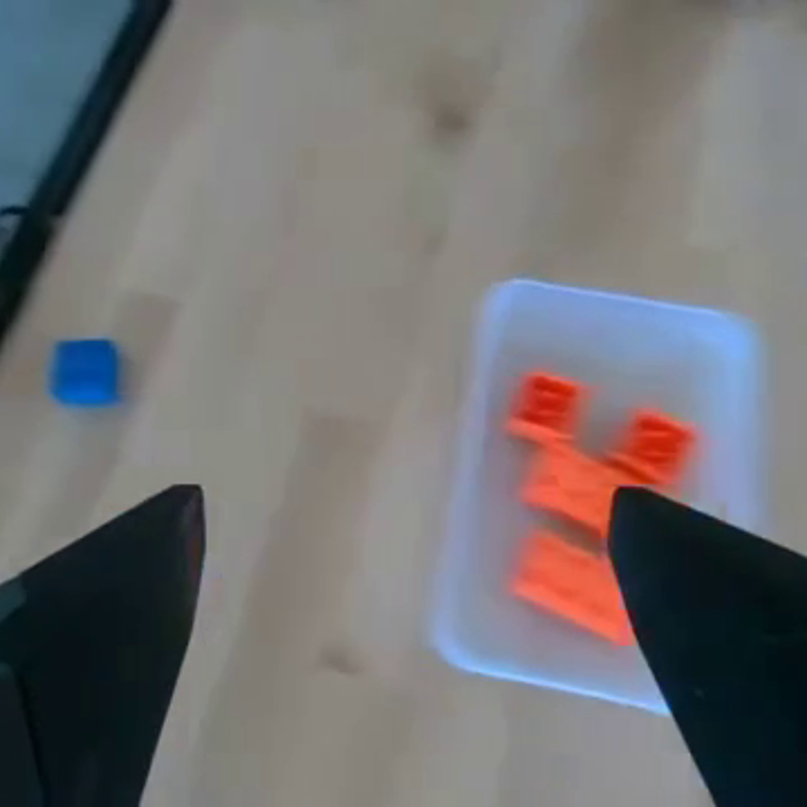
how wide the blue block at (86, 357) is?
Answer:
3.7 centimetres
